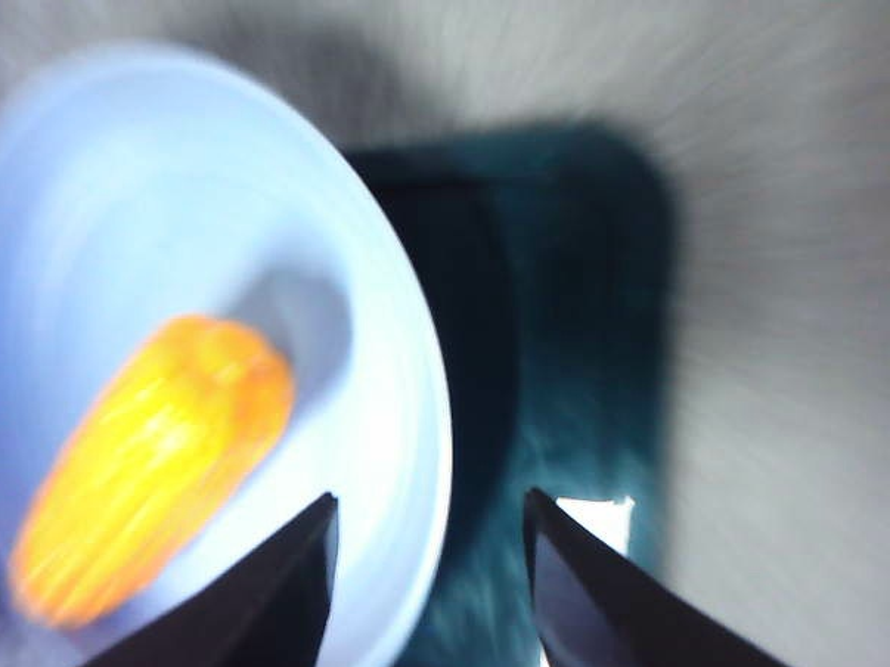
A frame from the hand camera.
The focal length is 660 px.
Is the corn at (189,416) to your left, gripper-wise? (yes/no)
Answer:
Yes
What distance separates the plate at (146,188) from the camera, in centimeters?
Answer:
21
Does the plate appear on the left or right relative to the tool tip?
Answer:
left
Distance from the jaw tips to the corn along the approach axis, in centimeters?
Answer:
4
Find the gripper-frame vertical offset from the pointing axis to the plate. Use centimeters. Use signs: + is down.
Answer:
-4
